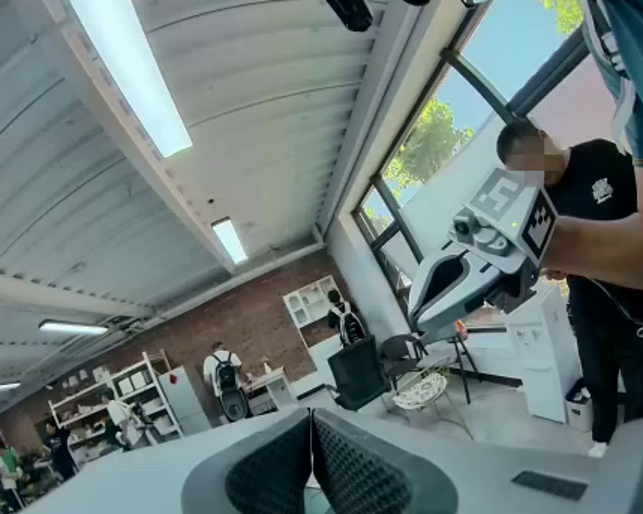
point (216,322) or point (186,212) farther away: point (216,322)
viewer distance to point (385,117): 269 cm
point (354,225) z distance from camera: 513 cm
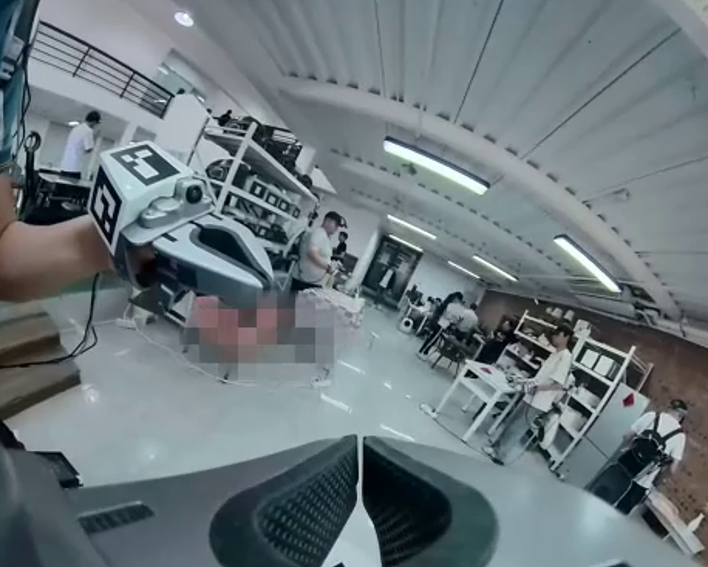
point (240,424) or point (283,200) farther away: point (283,200)
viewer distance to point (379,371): 406 cm
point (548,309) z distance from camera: 538 cm
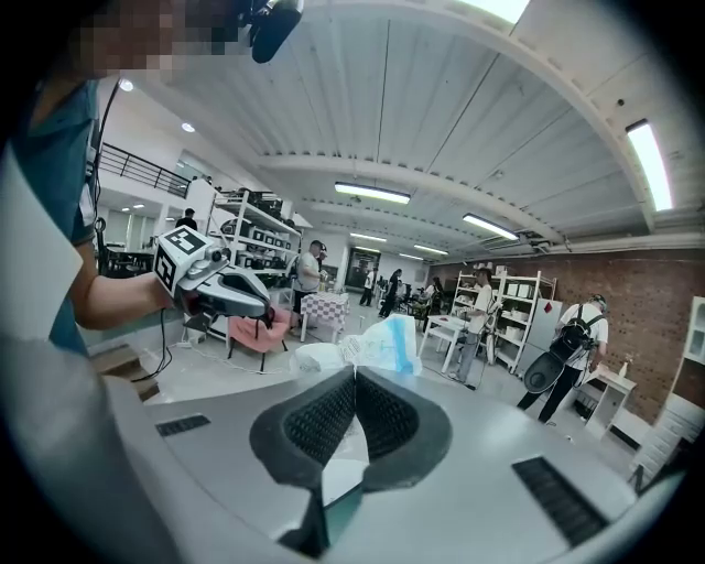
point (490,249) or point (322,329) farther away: point (490,249)
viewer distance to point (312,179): 394 cm
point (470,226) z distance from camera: 466 cm
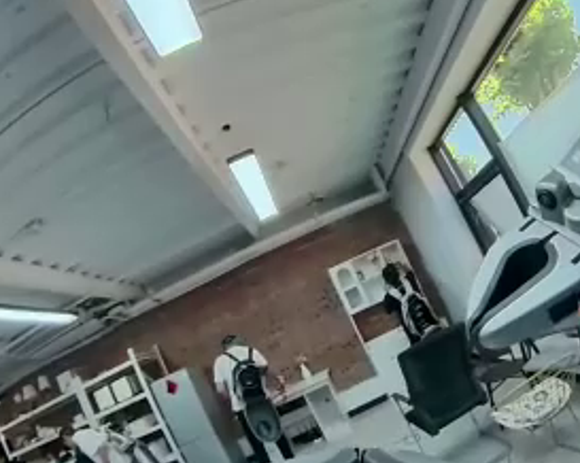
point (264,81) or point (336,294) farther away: point (336,294)
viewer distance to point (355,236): 593 cm
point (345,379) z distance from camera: 531 cm
